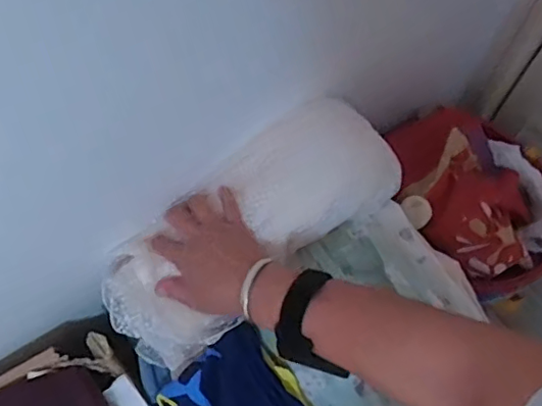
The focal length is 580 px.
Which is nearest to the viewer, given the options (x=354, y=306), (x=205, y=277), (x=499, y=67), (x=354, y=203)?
(x=354, y=306)

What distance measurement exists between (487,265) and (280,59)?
507mm

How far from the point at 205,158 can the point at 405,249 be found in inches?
20.48

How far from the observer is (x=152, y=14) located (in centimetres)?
100.2

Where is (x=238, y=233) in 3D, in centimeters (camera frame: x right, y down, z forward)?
(-3.1, 2.8, 54.6)

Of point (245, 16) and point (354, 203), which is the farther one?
point (245, 16)

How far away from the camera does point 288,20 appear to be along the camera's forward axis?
38.01 inches

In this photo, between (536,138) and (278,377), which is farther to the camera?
(536,138)

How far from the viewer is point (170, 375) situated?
1.901 ft

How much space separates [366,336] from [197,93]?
27.52 inches

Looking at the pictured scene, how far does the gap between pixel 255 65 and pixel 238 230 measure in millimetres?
535

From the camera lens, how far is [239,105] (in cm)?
102.7

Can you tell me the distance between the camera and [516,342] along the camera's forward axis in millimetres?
386

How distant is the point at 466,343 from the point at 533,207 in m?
0.388

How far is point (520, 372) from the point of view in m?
0.372

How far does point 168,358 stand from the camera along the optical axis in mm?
578

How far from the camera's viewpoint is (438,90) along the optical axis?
0.920 meters

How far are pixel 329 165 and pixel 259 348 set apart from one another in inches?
8.40

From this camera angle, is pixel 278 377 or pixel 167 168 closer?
pixel 278 377

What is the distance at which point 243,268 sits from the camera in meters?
0.507

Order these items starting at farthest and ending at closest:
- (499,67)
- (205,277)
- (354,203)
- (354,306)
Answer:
(499,67) → (354,203) → (205,277) → (354,306)

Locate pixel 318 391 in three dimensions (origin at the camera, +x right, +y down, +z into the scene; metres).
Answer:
(0.044, 0.173, 0.534)

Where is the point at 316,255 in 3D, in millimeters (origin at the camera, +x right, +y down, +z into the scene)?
(48, 55, 608)
